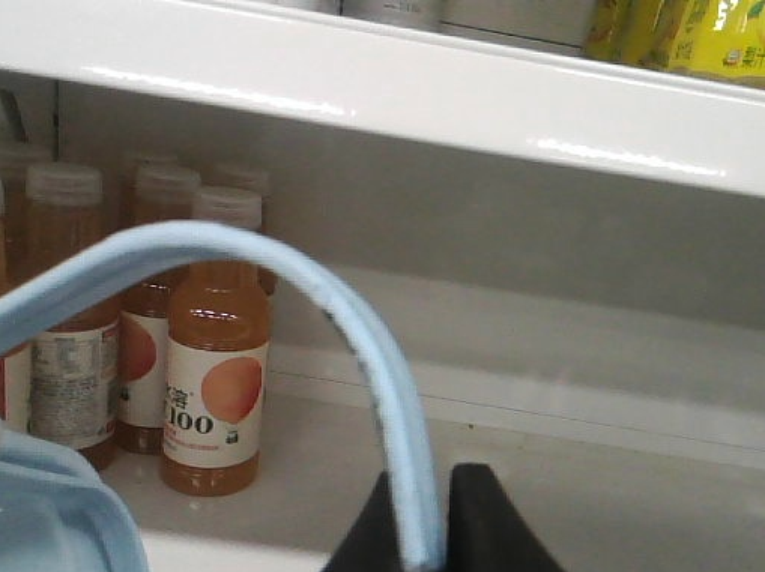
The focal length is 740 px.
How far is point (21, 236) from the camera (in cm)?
45.8
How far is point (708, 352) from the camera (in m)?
0.635
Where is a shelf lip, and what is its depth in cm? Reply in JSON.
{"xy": [232, 53], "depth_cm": 22.2}
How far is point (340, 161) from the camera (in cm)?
57.0
